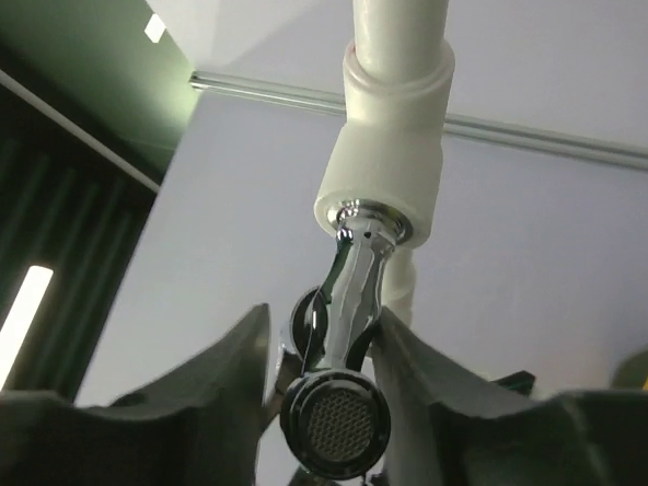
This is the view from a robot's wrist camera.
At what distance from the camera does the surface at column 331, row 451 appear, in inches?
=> 4.2 inches.
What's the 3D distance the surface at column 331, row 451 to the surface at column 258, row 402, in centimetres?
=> 2.2 centimetres.
